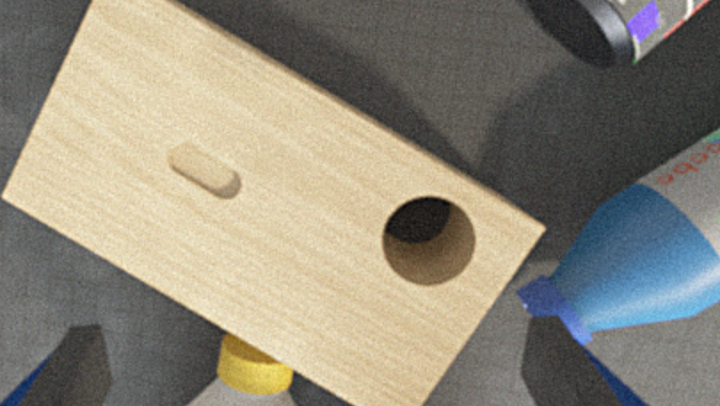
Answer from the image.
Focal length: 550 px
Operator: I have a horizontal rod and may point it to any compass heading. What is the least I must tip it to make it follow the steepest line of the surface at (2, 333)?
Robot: 0 deg
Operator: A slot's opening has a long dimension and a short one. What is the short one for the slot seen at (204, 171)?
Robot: 1.2 cm
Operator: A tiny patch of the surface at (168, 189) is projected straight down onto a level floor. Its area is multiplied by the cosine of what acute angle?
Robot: 0 deg
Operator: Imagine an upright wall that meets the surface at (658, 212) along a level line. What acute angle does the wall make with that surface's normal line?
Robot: 52 deg
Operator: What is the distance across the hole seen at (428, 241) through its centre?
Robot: 3.2 cm
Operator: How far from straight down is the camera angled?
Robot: 11 deg
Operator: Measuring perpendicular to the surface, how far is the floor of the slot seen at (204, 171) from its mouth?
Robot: 0.4 cm
